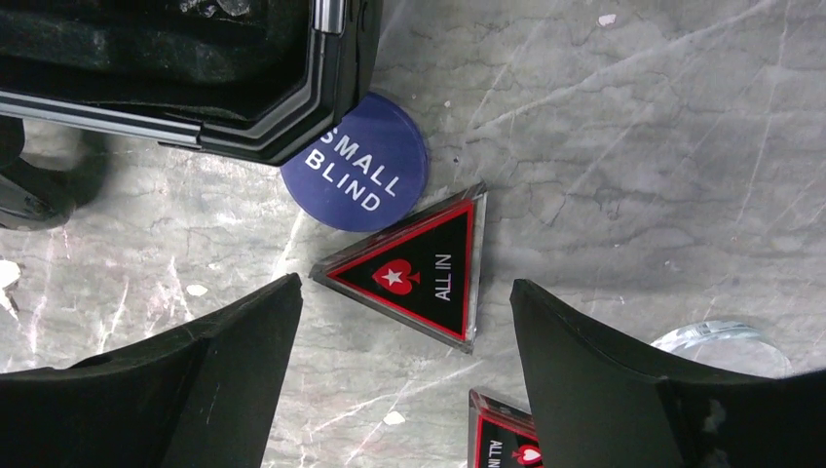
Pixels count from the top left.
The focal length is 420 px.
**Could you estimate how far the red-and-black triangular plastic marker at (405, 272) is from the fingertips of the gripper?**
Approx. 0.4 cm.

